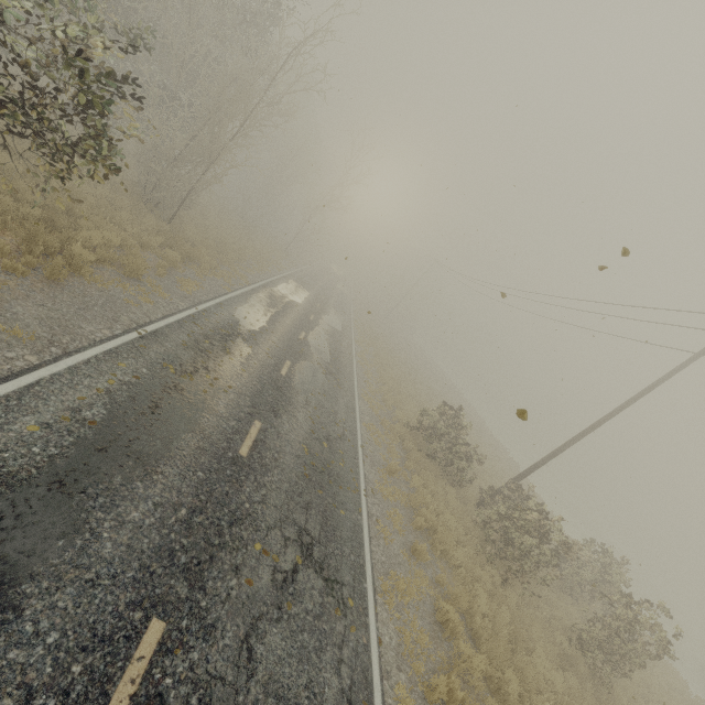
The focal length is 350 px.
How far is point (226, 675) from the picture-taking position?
4.23m

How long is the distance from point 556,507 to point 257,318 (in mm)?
33822

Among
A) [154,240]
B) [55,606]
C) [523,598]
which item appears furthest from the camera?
[154,240]

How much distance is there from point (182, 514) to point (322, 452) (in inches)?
194

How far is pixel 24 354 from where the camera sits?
6.15m

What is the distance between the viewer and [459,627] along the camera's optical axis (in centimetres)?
791

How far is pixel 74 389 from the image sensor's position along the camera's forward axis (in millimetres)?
6059

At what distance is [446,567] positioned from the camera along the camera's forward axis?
1033cm

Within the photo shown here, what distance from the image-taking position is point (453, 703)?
6398mm

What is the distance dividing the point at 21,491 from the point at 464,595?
29.3 ft

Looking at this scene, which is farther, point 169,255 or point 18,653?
point 169,255

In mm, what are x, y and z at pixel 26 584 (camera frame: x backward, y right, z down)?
(-3670, -3389, 2414)

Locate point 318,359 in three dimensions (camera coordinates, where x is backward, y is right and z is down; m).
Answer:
(-16.58, -1.58, 0.34)

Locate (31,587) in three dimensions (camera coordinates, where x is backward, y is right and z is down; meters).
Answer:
(-3.67, -3.34, 2.45)

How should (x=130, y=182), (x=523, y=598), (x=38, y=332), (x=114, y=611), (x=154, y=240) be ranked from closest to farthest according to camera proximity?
(x=114, y=611) → (x=38, y=332) → (x=523, y=598) → (x=154, y=240) → (x=130, y=182)

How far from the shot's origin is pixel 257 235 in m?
35.0

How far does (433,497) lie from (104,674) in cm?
1181

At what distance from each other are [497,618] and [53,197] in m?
17.7

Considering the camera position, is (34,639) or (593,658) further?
(593,658)

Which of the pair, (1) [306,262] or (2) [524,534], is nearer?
(2) [524,534]
